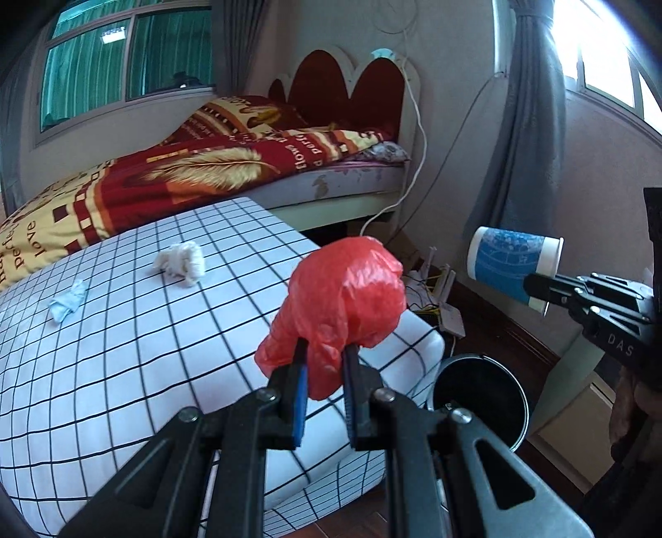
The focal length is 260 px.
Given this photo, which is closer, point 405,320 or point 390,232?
point 405,320

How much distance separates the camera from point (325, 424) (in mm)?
164

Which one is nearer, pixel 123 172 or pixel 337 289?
pixel 337 289

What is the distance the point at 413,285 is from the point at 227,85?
191.1cm

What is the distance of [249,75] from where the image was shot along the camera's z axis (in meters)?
1.453

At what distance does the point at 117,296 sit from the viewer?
0.853 ft

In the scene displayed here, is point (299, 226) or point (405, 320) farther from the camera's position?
point (299, 226)

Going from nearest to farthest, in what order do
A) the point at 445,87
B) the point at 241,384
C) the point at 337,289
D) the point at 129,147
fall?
the point at 337,289 → the point at 241,384 → the point at 445,87 → the point at 129,147

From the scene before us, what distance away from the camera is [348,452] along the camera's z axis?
0.170 m

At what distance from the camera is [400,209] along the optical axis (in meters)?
1.089

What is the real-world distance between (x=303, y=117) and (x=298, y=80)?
1.040 ft

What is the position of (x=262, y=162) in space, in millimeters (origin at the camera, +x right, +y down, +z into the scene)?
(-161, -313, 600)

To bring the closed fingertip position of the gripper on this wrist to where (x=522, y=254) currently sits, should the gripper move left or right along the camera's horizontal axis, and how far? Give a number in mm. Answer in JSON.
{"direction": "right", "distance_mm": 156}

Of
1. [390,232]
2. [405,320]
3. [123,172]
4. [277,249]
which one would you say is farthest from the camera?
[390,232]

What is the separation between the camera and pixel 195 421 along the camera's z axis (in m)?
0.062

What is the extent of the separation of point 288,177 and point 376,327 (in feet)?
2.118

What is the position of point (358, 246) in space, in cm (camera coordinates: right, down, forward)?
(1.6, -1.7, 12.0)

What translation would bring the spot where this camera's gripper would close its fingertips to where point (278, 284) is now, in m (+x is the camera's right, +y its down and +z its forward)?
(-0.053, -0.031, 0.163)

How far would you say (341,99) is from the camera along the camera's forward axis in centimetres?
105.7

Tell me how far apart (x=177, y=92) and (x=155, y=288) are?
6.400 ft

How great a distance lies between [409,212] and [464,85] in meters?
0.627

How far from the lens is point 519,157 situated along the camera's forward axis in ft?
1.588

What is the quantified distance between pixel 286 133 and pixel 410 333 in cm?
100.0

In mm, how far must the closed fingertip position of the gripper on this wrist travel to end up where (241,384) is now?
100

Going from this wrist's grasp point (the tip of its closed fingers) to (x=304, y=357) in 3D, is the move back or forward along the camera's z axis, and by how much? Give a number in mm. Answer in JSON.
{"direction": "back", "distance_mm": 35}

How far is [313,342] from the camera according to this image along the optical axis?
10.1cm

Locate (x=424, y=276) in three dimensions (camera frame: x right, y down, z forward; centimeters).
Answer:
(43.3, -2.4, 104.1)
